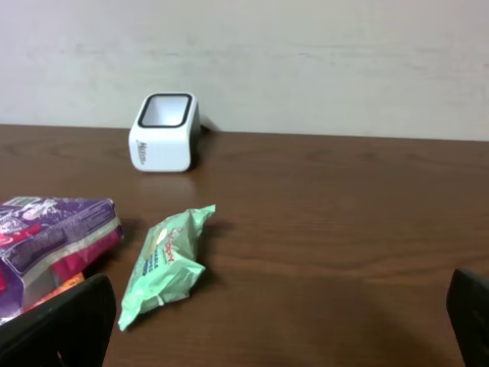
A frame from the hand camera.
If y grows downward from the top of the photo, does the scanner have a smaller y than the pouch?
yes

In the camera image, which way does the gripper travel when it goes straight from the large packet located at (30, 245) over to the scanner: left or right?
right

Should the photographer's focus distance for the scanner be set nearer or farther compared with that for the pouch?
farther

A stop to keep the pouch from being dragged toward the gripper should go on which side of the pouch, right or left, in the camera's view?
right

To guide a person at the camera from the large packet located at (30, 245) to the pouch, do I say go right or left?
right

